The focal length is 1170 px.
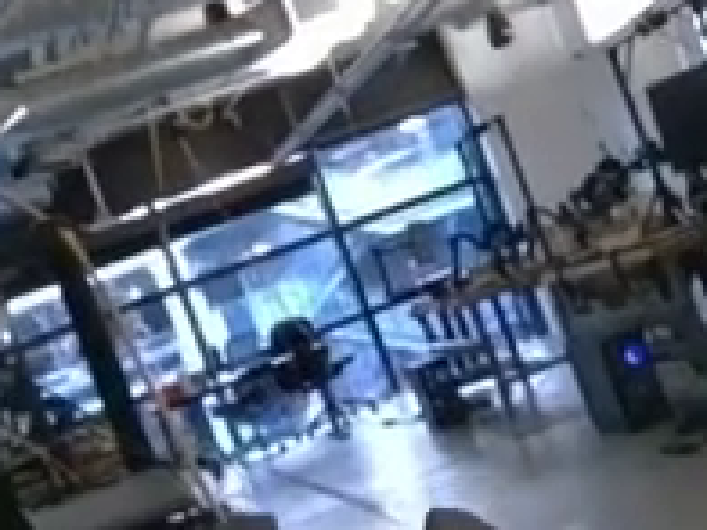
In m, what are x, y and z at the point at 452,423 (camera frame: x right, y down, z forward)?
(0.455, 0.754, 5.550)

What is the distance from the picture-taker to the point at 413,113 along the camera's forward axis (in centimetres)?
559.5

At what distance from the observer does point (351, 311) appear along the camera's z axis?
5427 millimetres

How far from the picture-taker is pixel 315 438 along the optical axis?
5361 mm

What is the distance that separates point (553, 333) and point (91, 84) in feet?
7.824

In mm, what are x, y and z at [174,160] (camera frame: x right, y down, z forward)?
(-838, -479, 5439)

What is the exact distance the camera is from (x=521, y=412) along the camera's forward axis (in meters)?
5.539

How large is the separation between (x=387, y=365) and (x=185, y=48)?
5.574 ft

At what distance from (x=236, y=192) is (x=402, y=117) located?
2.803ft

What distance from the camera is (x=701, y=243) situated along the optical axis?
5116mm

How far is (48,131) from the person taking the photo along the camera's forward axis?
516.5cm

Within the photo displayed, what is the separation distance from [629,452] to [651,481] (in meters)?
0.576

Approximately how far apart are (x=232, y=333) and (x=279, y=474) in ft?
2.221

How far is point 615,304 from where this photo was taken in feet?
17.926

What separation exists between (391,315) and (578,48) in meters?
1.531

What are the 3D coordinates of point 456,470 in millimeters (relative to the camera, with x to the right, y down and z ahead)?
(445, 917, 5208)

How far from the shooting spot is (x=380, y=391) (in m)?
5.398

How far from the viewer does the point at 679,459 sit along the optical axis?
4806 millimetres
